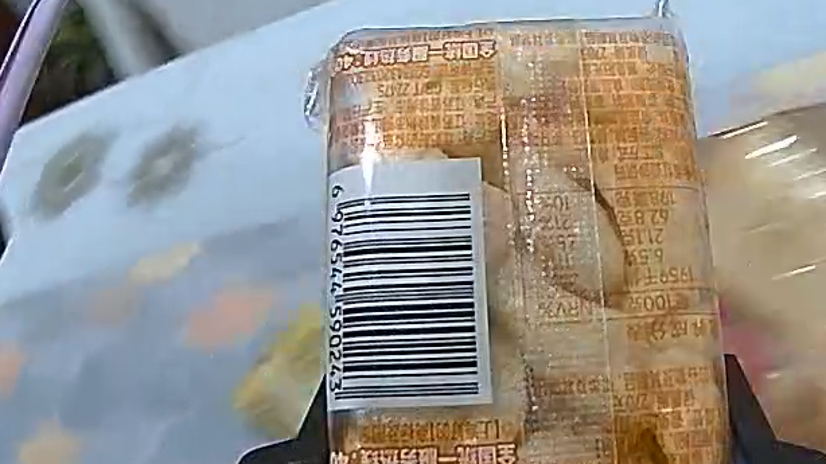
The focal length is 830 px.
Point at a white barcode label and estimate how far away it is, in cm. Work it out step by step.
Pixel: (405, 229)
Opposite edges: (397, 162), (410, 406)
Size in pixels = sqrt((410 - 397)^2 + (406 - 162)^2) = 244 px
Actual size ≈ 2.9 cm
Distance from the camera = focal length * actual size / size in pixels = 830 * 2.9 / 244 = 9.9 cm
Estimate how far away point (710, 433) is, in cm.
8.9
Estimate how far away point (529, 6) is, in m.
0.503
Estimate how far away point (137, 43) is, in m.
0.760
